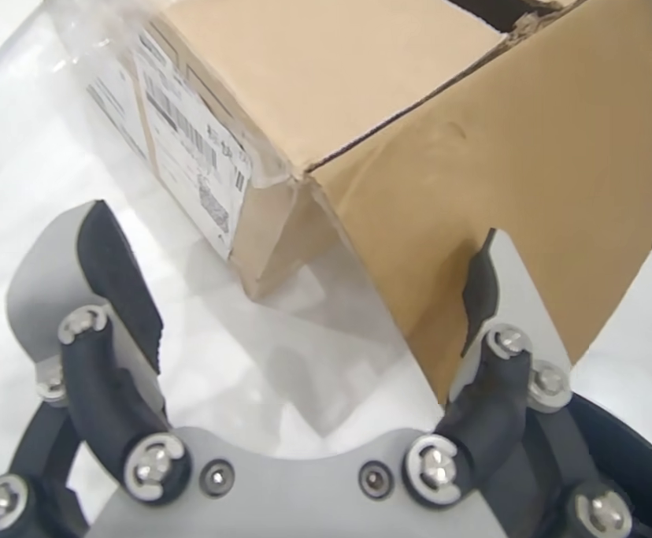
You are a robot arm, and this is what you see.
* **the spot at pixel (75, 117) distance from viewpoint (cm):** 25.3
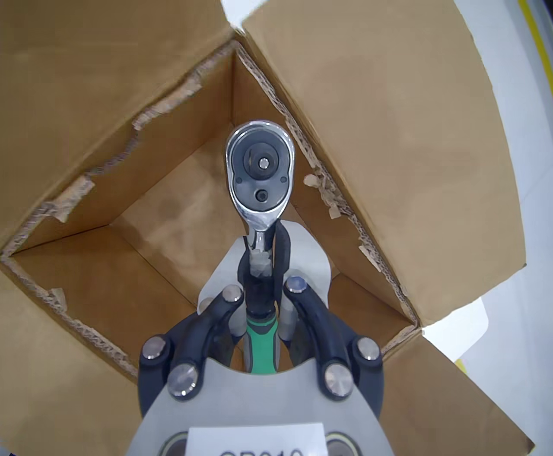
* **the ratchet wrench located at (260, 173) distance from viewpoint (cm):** 9.2
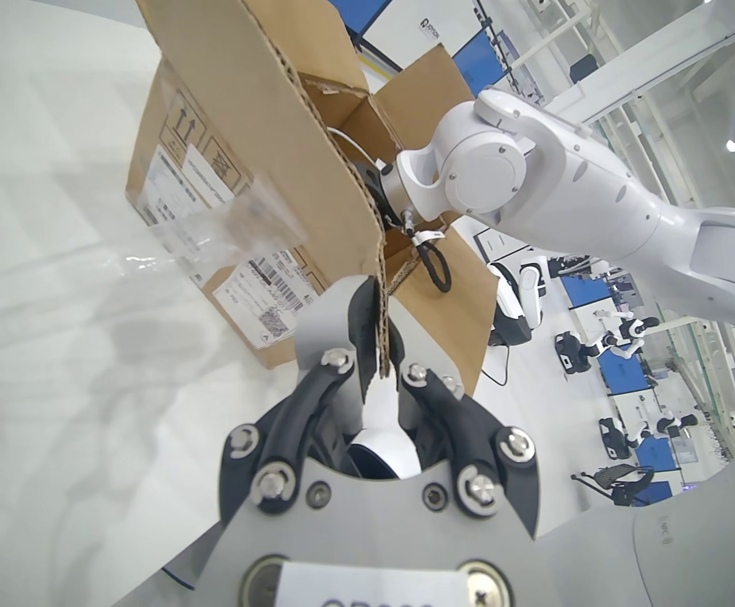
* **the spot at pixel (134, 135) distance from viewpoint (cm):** 28.9
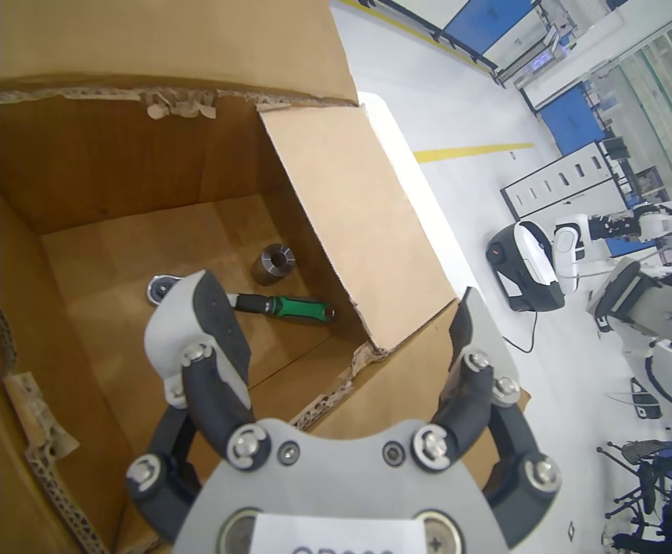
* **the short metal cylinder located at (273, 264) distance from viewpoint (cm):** 27.4
